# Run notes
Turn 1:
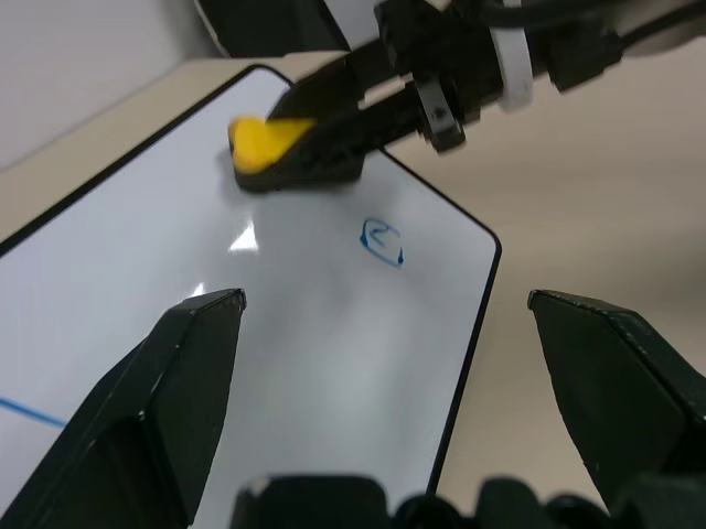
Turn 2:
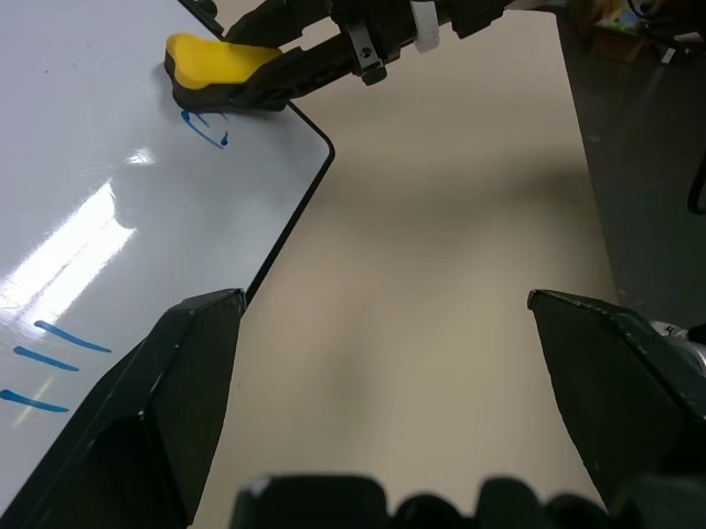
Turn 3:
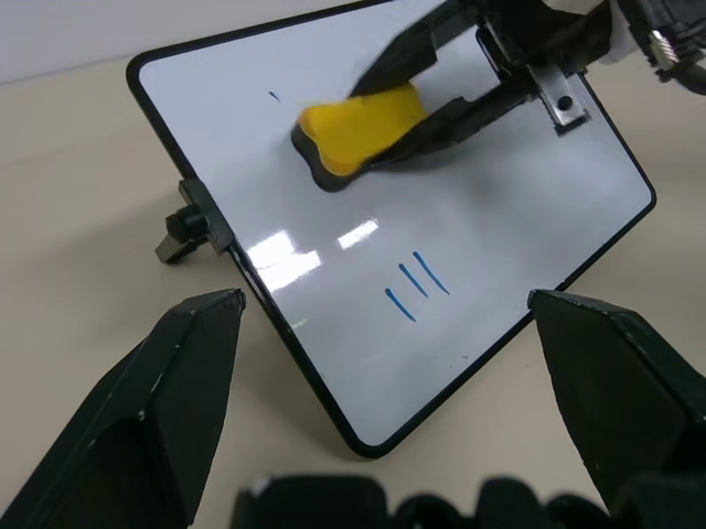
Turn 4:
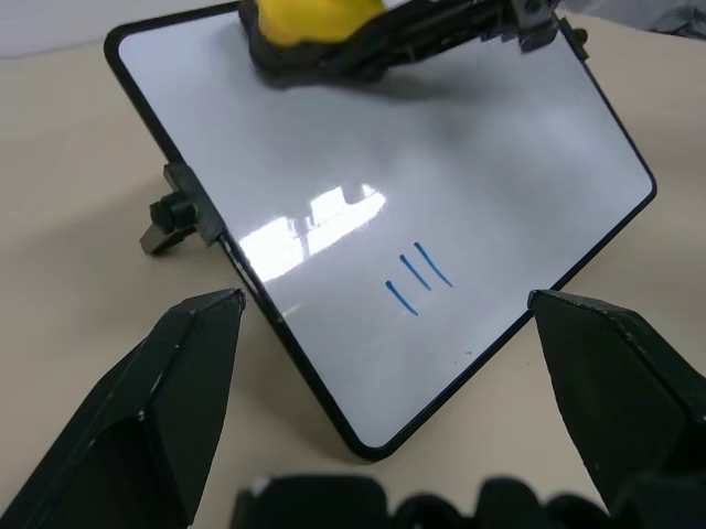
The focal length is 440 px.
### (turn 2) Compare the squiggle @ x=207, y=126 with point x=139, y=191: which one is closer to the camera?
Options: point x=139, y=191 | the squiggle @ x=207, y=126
point x=139, y=191

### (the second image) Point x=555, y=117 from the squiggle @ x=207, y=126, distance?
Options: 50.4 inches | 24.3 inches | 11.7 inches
11.7 inches

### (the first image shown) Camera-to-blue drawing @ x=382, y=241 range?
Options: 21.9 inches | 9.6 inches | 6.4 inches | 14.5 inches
9.6 inches

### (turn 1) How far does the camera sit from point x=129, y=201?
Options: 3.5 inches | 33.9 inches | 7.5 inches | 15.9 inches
7.5 inches

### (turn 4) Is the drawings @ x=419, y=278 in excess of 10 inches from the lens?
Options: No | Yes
No

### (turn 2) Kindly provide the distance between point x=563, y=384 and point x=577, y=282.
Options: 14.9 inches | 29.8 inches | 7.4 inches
7.4 inches

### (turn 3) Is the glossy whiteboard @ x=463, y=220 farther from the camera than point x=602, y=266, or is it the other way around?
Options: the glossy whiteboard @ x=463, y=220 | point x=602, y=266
point x=602, y=266

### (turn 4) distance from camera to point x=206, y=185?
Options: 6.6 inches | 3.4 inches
6.6 inches

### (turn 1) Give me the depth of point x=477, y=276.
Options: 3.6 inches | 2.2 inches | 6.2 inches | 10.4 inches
10.4 inches

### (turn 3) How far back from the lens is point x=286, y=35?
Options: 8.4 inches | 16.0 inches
8.4 inches

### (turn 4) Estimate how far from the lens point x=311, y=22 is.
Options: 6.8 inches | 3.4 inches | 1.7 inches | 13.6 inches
6.8 inches

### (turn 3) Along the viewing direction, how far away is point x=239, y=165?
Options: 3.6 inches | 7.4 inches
7.4 inches

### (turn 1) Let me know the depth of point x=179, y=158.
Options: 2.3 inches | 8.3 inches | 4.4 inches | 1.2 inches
8.3 inches

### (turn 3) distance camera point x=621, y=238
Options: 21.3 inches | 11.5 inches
11.5 inches

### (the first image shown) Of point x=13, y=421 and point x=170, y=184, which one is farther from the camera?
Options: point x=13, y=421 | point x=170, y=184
point x=170, y=184

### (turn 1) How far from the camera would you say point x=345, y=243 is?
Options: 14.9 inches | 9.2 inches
9.2 inches

